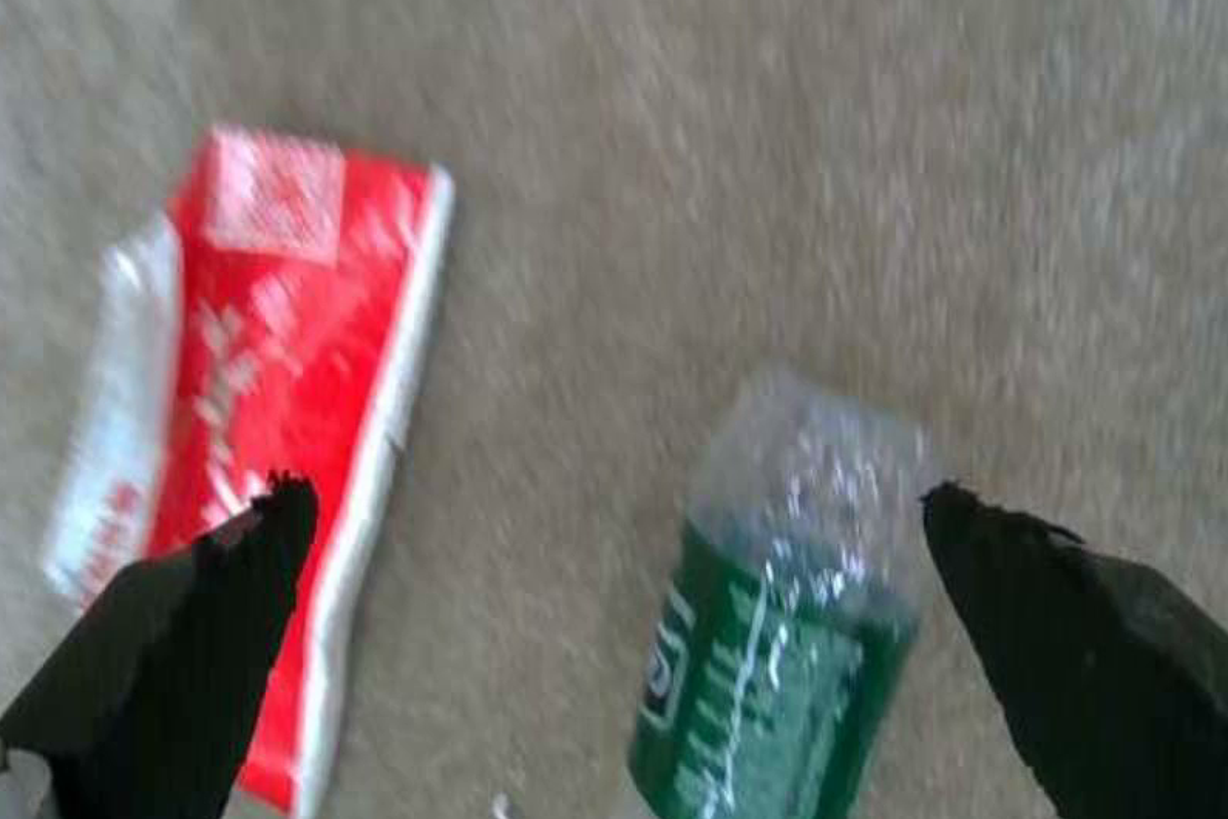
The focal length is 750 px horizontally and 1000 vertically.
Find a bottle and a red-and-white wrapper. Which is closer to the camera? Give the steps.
Bottle: pixel (787, 632), depth ≈ 16.8 cm
Red-and-white wrapper: pixel (266, 311), depth ≈ 22.8 cm
Depths: 16.8 < 22.8
Closer to the camera: bottle
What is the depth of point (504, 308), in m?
0.235
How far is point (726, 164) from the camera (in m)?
0.221
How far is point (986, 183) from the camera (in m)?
0.210
